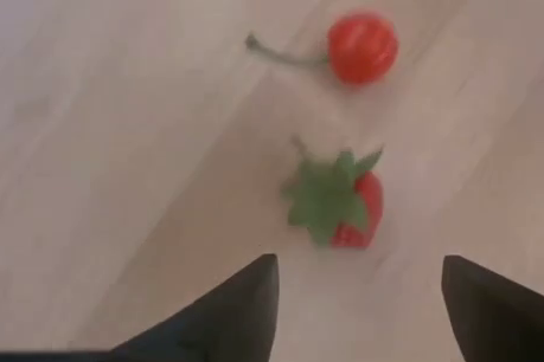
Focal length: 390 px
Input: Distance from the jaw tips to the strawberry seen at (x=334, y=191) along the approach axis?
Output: Approx. 39 millimetres
